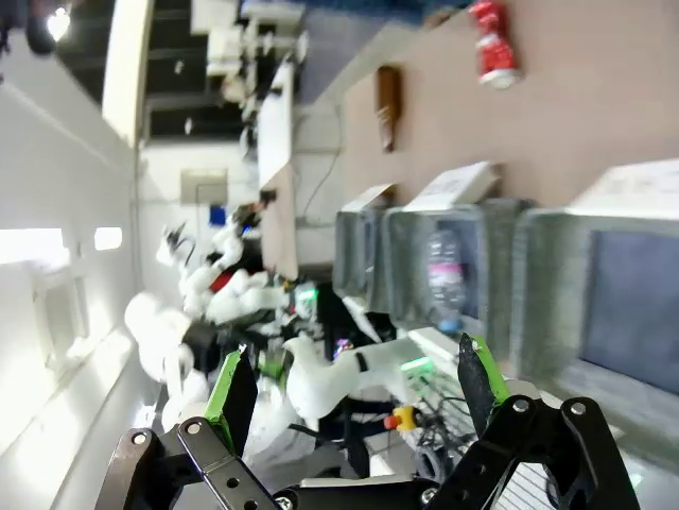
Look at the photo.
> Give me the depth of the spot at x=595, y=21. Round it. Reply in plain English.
The camera is separated from the spot at x=595, y=21 by 28 cm.
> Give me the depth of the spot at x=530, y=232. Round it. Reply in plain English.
The camera is separated from the spot at x=530, y=232 by 37 cm.
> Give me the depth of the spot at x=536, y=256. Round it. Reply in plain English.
The camera is separated from the spot at x=536, y=256 by 37 cm.
